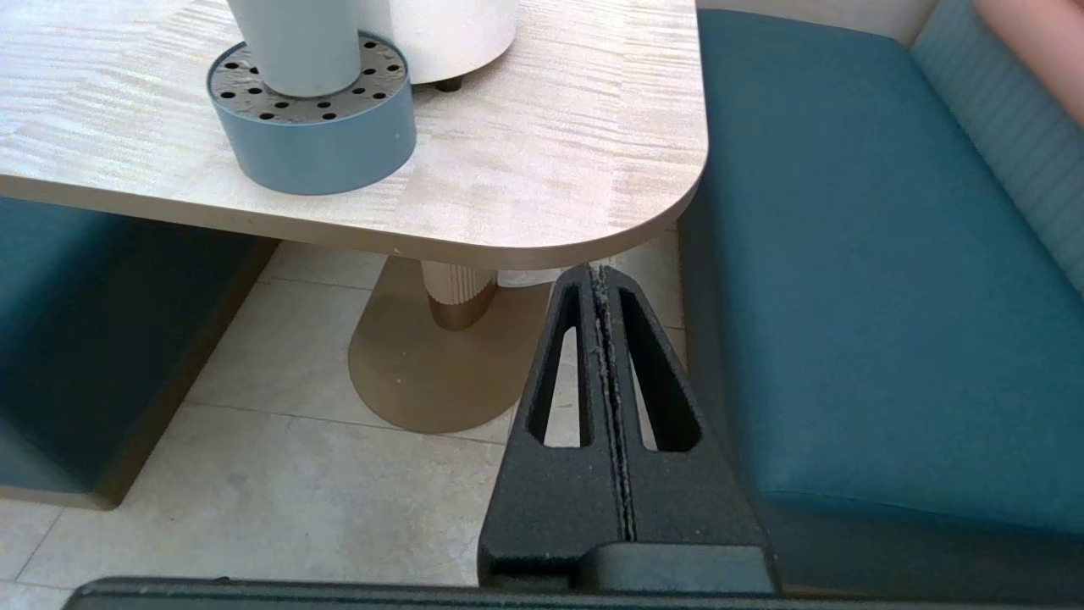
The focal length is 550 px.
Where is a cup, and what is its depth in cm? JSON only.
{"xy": [292, 42], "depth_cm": 30.1}
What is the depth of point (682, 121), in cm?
40.2
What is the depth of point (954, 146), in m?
0.93
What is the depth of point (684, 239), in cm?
104.4
